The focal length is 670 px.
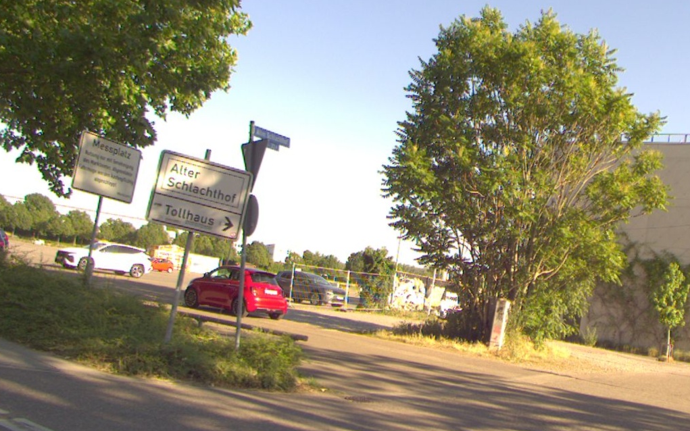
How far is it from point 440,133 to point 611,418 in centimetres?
1177

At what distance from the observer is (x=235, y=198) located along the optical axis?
10141 mm

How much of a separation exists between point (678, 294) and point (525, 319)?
72.8 feet

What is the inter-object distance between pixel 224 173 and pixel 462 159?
9745 mm

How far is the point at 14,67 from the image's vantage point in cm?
1462

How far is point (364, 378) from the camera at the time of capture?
1204 cm

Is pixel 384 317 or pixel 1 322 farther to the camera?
pixel 384 317

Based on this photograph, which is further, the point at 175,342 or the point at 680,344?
the point at 680,344

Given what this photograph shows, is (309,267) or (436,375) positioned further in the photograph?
(309,267)

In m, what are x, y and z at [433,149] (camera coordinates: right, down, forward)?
(2.81, -1.99, 21.07)

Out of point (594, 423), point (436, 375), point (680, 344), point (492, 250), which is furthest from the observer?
point (680, 344)

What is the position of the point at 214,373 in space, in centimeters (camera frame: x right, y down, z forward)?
(-172, 207, 935)

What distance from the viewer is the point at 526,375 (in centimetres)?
1478

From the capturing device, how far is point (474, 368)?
15.4m

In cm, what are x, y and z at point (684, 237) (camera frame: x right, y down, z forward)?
(2299, 124, 4217)

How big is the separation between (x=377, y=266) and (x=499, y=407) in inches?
993

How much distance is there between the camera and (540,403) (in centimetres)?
1103

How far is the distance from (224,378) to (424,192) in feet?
34.3

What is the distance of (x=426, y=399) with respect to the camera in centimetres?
1053

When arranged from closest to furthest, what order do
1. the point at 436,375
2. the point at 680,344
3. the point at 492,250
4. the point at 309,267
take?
the point at 436,375, the point at 492,250, the point at 309,267, the point at 680,344

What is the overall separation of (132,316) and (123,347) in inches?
66.0

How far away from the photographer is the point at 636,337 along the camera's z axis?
43030 mm

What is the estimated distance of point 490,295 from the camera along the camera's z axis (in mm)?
20057
